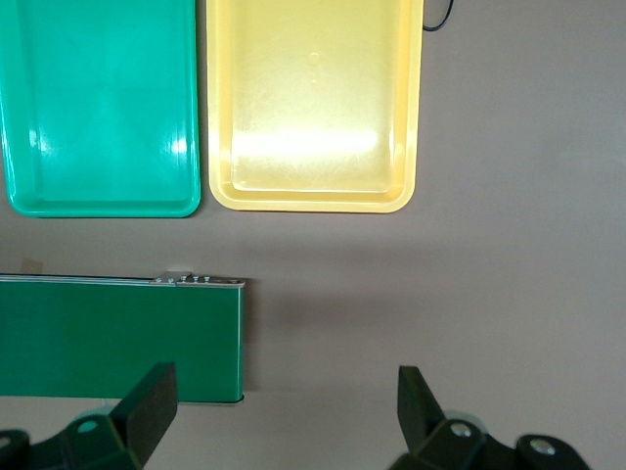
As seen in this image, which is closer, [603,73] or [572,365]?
[603,73]

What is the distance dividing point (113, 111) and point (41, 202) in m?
0.16

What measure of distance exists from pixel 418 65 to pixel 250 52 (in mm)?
214

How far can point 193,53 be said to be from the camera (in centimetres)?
47.8

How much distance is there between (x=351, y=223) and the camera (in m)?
0.52

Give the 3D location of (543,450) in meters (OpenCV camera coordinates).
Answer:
(0.056, 0.053, 0.093)

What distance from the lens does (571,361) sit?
0.55 meters

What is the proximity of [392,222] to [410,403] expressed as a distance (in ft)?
1.32

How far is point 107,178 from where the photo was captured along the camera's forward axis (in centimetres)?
51.0

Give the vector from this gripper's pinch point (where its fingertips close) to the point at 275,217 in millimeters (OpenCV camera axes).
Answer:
(-44, -85, 353)

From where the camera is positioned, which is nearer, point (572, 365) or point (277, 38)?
point (277, 38)

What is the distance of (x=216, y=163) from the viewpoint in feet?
1.61

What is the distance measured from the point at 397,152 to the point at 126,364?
0.44 metres

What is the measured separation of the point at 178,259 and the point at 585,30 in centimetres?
61.9

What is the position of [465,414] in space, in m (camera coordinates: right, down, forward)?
(0.221, 0.262, 0.554)

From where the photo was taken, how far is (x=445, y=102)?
499 millimetres

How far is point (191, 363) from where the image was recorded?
473mm

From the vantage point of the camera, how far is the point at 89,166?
0.51 metres

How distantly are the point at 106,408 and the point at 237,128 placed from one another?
44.3 cm

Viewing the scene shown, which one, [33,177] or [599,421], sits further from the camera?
[599,421]

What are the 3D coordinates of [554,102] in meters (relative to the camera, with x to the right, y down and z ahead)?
(0.318, -0.179, 0.499)

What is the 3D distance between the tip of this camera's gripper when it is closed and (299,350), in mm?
391

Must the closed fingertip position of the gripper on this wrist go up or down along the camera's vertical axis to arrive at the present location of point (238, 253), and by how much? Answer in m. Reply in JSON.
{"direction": "up", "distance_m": 0.037}

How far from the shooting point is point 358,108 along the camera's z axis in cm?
49.8

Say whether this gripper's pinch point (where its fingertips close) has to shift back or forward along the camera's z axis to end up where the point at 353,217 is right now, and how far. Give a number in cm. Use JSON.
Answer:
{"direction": "forward", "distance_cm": 35.3}
